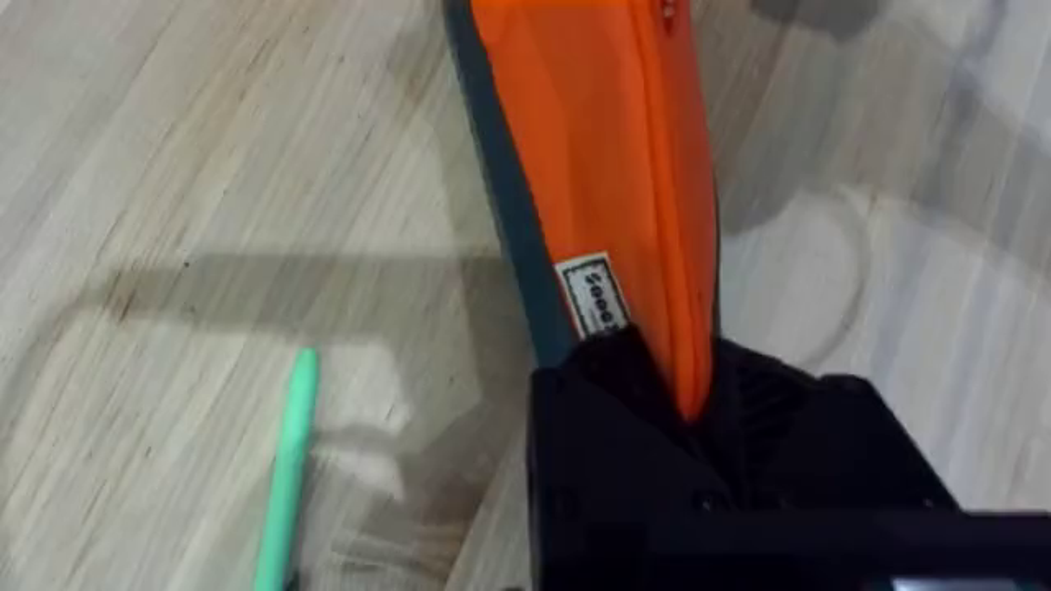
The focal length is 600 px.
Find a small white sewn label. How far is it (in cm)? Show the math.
Pixel: (585, 273)
Endpoints: (569, 303), (619, 285)
Size in pixels = √((619 - 569)² + (303 - 285)²) = 53 px
Actual size ≈ 1.6 cm
Distance from the camera = focal length × actual size / size in pixels = 600 × 1.6 / 53 = 18.1 cm
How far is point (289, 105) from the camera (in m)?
0.23
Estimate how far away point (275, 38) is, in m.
0.23
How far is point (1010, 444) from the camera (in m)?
0.30
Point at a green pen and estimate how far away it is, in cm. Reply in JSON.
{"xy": [293, 444], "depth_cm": 21.5}
